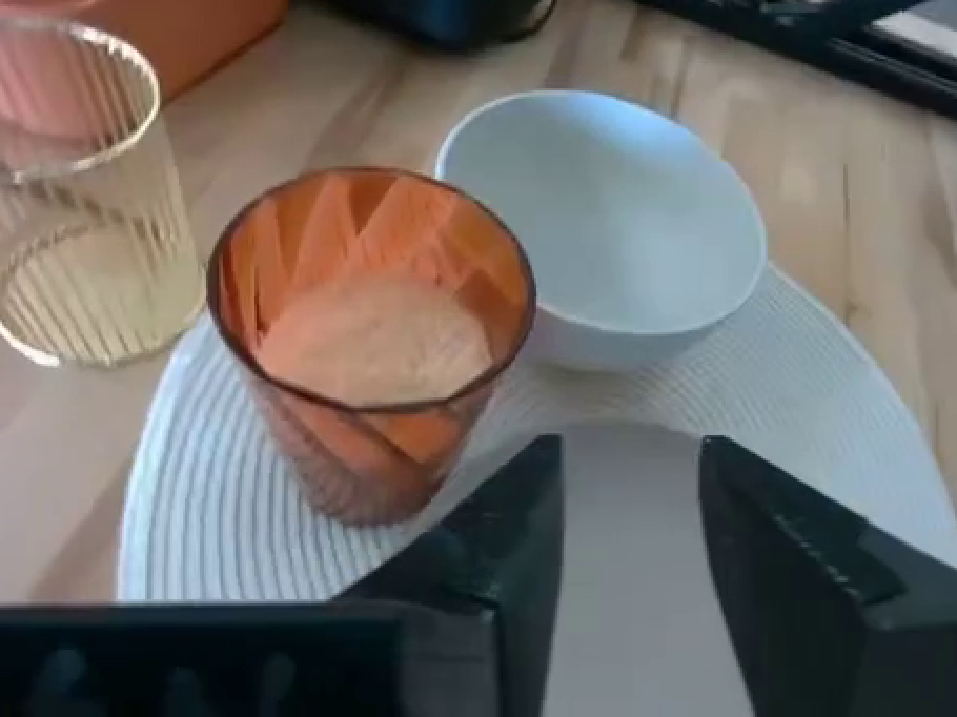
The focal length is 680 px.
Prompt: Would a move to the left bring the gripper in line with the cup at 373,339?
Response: Yes

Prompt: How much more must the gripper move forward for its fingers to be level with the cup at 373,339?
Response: Only counting the approach direction, the cup at 373,339 is forward of the fingertip plane by 0.119 metres.

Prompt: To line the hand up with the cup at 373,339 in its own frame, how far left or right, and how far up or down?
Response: Aligning the claw with the cup at 373,339 in the gripper frame takes 0.077 metres left and 0.021 metres down.

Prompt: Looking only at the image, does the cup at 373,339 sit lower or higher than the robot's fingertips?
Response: The cup at 373,339 is higher in the image.

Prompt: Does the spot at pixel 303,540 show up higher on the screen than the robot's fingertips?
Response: No.

